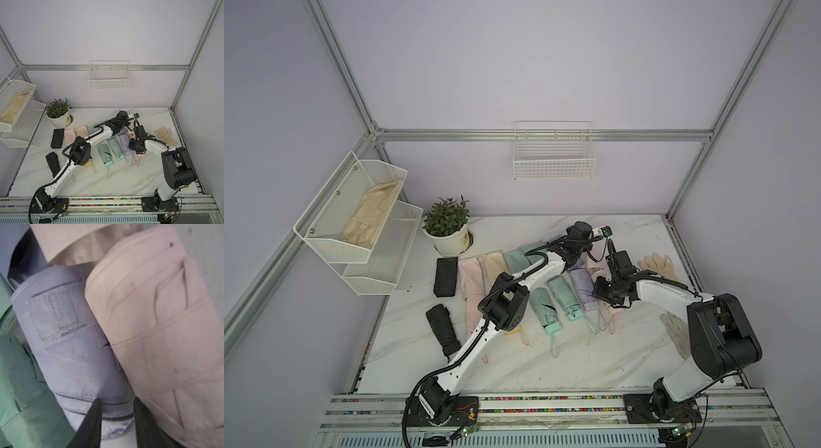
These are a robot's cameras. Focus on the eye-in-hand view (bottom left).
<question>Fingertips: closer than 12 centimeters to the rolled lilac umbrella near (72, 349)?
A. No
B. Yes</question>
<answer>B</answer>
